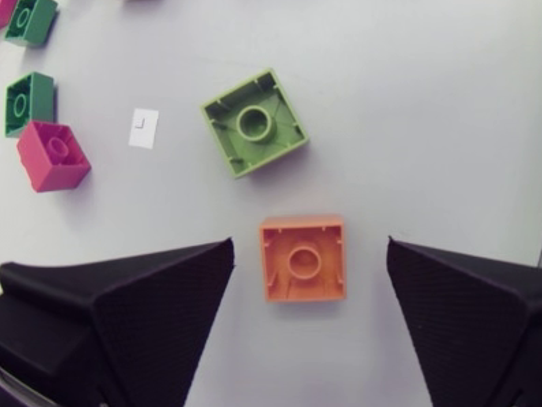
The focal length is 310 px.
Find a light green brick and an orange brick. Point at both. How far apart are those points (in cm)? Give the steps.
Light green brick: at (254, 122), depth: about 11.9 cm
Orange brick: at (303, 257), depth: about 11.5 cm
Gap in the image plane: about 5.6 cm
Depth gap = 11.9 - 11.5 = 0.4 cm
Distance = sqrt(gap in the image plane^2 + depth gap^2) = sqrt(5.6^2 + 0.4^2) = 5.6 cm
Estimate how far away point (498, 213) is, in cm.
13.3
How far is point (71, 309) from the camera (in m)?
0.04
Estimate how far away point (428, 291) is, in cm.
7.6
